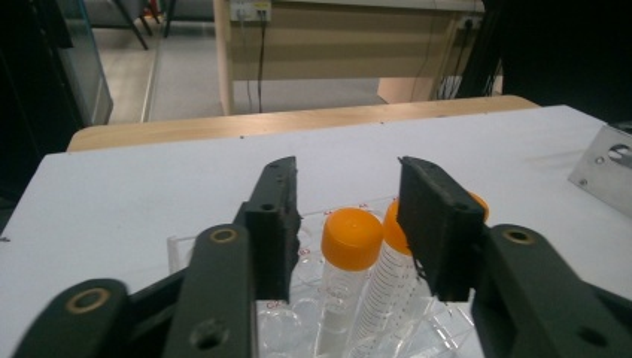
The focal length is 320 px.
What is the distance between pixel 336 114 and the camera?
519mm

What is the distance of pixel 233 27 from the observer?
54.54 inches

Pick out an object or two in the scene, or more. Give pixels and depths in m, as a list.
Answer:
- orange-capped tube (343, 278): 0.113 m

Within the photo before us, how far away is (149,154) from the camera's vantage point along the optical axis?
349mm

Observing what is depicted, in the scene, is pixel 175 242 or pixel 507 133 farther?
pixel 507 133

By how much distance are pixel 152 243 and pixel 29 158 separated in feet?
4.09

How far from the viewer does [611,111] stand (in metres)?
1.03

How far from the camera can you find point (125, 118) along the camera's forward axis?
6.007 feet

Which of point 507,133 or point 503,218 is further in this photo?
point 507,133

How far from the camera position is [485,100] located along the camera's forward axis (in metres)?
0.64

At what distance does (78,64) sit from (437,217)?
5.232ft

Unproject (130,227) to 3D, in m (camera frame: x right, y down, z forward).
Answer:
(-0.151, 0.040, 0.262)

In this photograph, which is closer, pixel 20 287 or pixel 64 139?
pixel 20 287

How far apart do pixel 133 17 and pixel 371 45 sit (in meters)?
2.51

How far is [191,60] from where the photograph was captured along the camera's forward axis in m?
2.79

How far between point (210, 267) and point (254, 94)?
7.238 ft

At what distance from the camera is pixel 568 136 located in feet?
1.60

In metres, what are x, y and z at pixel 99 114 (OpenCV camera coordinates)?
(-0.996, -0.297, 1.479)
